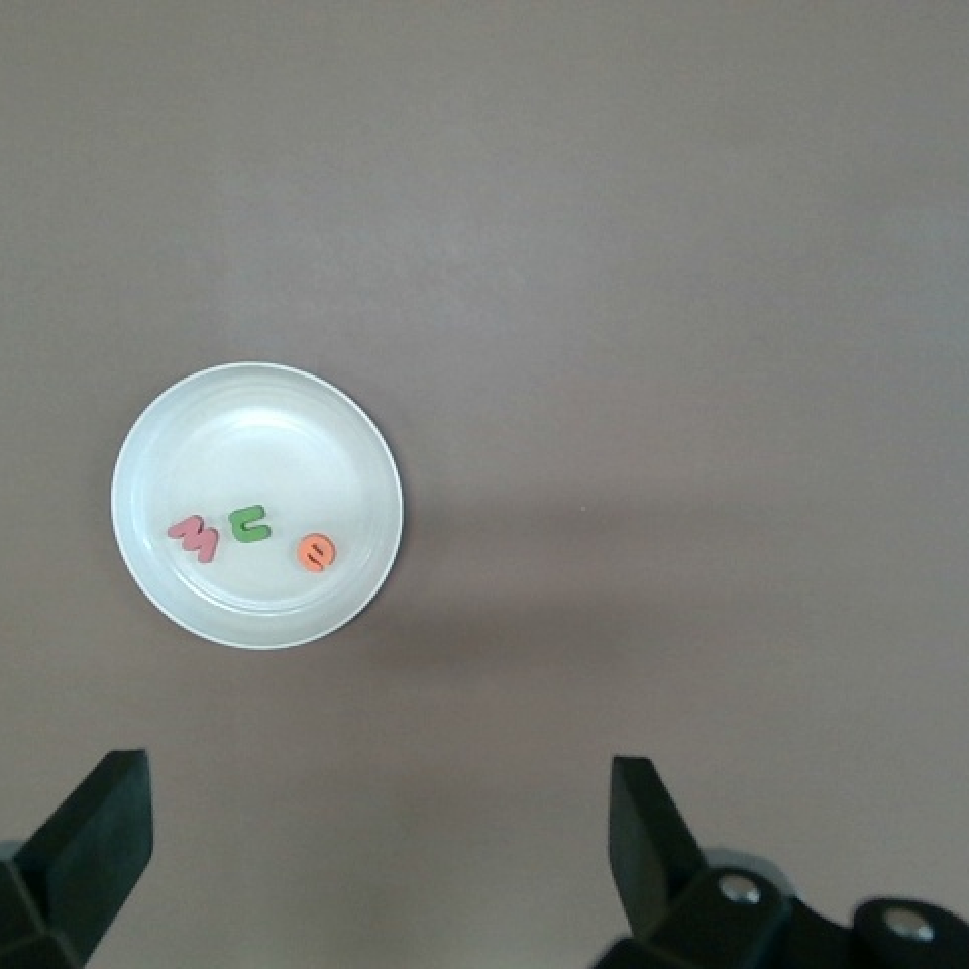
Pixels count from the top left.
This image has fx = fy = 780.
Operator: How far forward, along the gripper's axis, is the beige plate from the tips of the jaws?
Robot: ~15.3 inches
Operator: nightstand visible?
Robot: no
